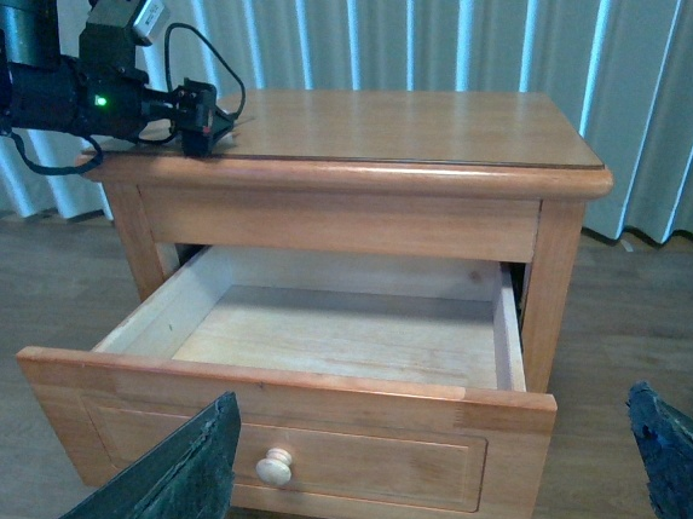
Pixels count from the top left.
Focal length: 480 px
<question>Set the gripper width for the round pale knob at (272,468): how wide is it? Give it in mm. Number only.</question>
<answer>22</answer>
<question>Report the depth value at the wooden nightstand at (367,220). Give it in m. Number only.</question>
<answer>0.438</answer>
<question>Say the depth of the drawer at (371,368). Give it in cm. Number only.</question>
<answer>48.4</answer>
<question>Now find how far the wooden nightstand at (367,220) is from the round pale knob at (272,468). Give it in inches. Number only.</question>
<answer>8.8</answer>
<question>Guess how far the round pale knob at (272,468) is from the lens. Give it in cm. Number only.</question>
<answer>32.8</answer>
